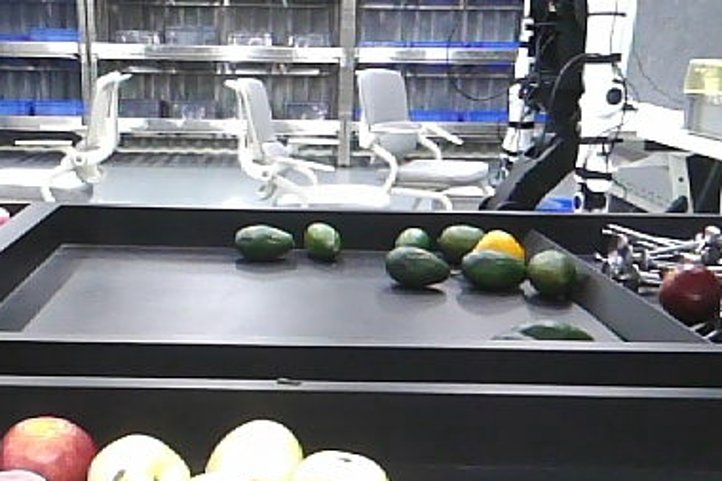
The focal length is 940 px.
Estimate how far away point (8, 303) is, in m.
1.23
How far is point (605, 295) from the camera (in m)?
1.23
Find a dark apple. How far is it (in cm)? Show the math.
Location: (690, 291)
Edge pixels: (669, 270), (714, 315)
Apparent span = √((714 - 669)² + (315 - 270)²) = 64 px
Actual span ≈ 7.7 cm
Depth = focal length · actual span / apparent span = 940 · 7.7 / 64 = 113.1 cm
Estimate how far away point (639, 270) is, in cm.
136.6
